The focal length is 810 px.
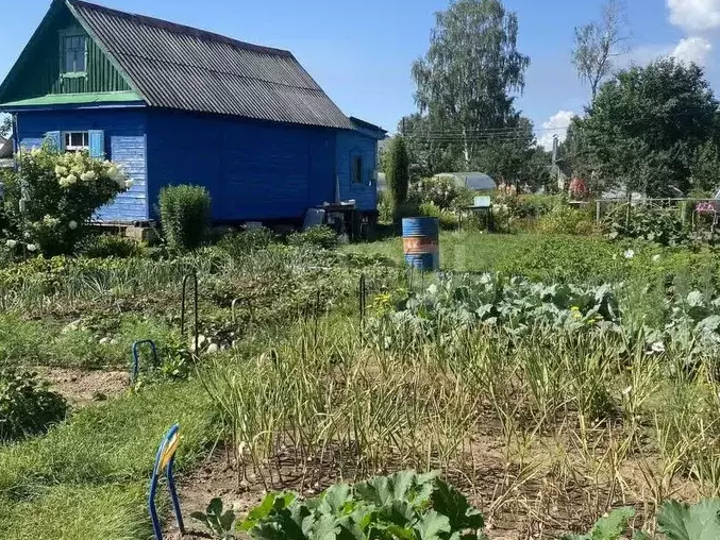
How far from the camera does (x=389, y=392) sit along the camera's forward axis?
3.65 m

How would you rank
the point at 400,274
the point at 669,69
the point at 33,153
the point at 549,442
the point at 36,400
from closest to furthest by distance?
the point at 549,442, the point at 36,400, the point at 400,274, the point at 33,153, the point at 669,69

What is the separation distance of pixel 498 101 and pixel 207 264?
108 ft

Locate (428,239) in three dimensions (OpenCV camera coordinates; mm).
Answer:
(757, -337, 8912)

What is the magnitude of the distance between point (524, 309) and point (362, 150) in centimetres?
1694

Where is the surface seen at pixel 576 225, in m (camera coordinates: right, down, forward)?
(4.51, -0.92, 16.62)

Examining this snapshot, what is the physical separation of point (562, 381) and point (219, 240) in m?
10.7

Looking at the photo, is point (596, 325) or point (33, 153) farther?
point (33, 153)

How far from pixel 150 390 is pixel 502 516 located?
2.76 meters

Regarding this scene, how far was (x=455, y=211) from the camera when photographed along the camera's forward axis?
74.5ft

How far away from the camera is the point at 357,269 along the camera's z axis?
34.1 ft

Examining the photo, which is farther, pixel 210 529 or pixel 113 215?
pixel 113 215

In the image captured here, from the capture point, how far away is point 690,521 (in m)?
1.92

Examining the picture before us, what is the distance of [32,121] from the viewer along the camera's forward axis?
16359 millimetres

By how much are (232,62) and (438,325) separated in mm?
15428

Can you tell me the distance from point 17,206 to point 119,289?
558cm

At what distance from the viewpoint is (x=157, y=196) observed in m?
15.1

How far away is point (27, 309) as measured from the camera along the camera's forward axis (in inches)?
305

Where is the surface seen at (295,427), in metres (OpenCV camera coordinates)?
(-0.28, 0.68, 3.48)

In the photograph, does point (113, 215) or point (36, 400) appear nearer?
point (36, 400)

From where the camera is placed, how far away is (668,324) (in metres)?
4.68

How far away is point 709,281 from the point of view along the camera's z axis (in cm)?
689

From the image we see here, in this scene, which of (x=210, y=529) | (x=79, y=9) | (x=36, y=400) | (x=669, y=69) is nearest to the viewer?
(x=210, y=529)
